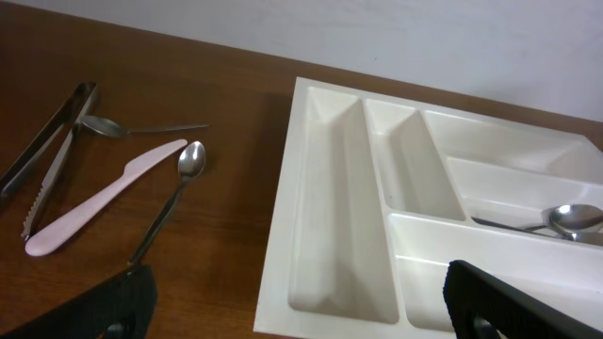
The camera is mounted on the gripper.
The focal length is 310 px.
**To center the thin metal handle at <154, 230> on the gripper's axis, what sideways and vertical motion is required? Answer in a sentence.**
The sideways and vertical offset from the gripper's axis to the thin metal handle at <154, 230> is 12.6 centimeters left and 8.7 centimeters down.

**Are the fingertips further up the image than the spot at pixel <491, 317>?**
Yes.

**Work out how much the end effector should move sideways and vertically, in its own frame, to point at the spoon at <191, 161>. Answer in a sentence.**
In the gripper's frame, pointing the fingers straight at the spoon at <191, 161> calls for a shift of 11.1 centimeters left and 5.5 centimeters down.

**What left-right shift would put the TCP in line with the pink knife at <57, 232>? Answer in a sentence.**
For the fingers to line up with the pink knife at <57, 232>, the hand should shift 18.9 centimeters left.

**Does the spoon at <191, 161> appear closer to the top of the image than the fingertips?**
Yes.

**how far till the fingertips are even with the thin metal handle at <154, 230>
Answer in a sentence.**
The axial distance from the jaws to the thin metal handle at <154, 230> is 13.8 centimeters.

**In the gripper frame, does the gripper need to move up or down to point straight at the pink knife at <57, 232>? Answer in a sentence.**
In the end effector's frame, pointing straight at the pink knife at <57, 232> requires the gripper to move down.

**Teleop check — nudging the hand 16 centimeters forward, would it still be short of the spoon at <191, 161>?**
yes

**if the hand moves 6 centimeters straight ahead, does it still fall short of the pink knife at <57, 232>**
yes

